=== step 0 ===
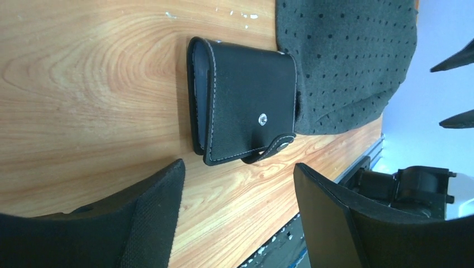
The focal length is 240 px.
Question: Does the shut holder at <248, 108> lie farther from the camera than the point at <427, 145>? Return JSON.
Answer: {"result": false}

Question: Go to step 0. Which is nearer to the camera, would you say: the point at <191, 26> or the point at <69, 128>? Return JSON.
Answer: {"result": "point at <69, 128>"}

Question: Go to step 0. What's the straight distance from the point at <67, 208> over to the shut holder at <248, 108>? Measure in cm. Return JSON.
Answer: {"result_cm": 11.3}

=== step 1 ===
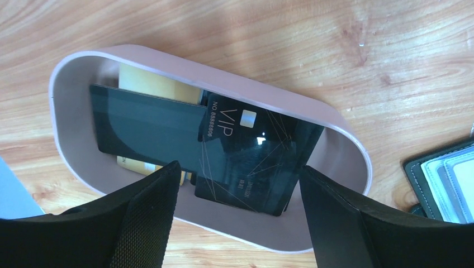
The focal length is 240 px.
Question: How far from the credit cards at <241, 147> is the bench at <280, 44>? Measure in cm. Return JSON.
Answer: {"result_cm": 6.9}

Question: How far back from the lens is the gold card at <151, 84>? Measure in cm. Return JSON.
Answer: {"result_cm": 15.6}

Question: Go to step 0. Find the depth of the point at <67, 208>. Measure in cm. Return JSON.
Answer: {"result_cm": 10.7}

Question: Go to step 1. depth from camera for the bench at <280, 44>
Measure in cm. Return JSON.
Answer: {"result_cm": 14.6}

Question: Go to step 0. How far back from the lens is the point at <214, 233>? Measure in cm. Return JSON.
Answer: {"result_cm": 18.5}

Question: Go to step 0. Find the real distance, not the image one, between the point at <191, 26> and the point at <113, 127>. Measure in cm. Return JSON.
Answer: {"result_cm": 7.6}

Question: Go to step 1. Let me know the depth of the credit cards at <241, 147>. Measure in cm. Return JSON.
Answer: {"result_cm": 16.2}

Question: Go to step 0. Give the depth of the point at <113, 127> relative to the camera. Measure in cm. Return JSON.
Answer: {"result_cm": 11.8}

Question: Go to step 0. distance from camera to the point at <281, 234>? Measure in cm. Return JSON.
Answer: {"result_cm": 27.3}

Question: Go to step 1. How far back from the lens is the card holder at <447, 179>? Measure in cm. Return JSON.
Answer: {"result_cm": 15.8}

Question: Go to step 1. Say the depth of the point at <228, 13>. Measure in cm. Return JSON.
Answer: {"result_cm": 14.3}

